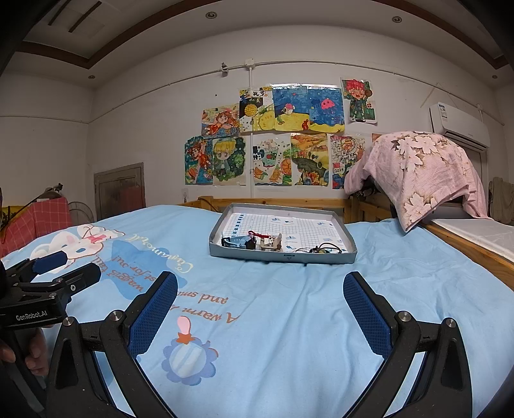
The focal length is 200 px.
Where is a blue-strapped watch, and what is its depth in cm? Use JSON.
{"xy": [239, 241], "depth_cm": 43.9}
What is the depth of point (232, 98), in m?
1.286
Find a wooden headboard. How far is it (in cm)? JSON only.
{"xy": [308, 203], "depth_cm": 129.0}
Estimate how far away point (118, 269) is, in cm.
31.0
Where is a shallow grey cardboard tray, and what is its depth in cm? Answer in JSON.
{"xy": [279, 257], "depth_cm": 42.8}
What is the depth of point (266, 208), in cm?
65.4
